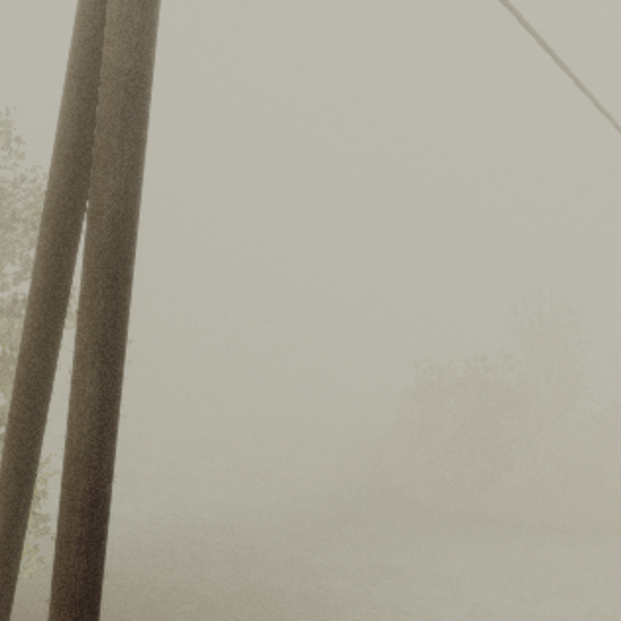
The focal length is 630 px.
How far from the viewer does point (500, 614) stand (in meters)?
17.3

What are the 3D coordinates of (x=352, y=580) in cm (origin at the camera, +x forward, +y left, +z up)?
(1793, -128, -827)

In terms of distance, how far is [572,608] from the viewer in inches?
731

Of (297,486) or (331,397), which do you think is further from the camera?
(331,397)

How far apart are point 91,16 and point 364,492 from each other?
83.5 feet

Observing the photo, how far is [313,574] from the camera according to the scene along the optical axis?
58.7 feet

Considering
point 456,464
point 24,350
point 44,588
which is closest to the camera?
point 24,350

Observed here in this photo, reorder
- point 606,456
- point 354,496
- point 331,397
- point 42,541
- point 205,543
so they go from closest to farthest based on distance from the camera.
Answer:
point 42,541 → point 205,543 → point 354,496 → point 606,456 → point 331,397

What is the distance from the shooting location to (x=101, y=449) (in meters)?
3.15

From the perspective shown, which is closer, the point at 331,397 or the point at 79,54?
the point at 79,54

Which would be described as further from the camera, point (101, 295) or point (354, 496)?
point (354, 496)

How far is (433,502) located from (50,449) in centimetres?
1649

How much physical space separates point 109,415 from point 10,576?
240 cm

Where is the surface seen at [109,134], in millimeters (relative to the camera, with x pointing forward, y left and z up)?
(3181, 916, 769)

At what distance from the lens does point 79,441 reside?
3.12m

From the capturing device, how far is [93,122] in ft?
12.7

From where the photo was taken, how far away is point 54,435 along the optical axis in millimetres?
28336

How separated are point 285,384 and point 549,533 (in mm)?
33855

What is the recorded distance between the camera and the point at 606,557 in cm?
2377

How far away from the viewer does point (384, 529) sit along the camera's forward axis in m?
22.7
